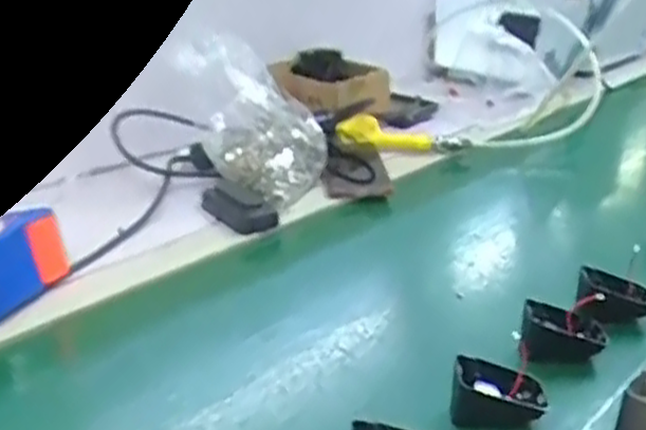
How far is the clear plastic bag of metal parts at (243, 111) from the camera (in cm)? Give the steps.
Opposite edges: (180, 48), (310, 190)
Physical size: about 23.0 cm
Size in the image = sqrt((310 - 180)^2 + (190 - 48)^2) = 193 px
Focal length: about 790 px
Depth = focal length * physical size / size in the image = 790 * 23.0 / 193 = 94.1 cm
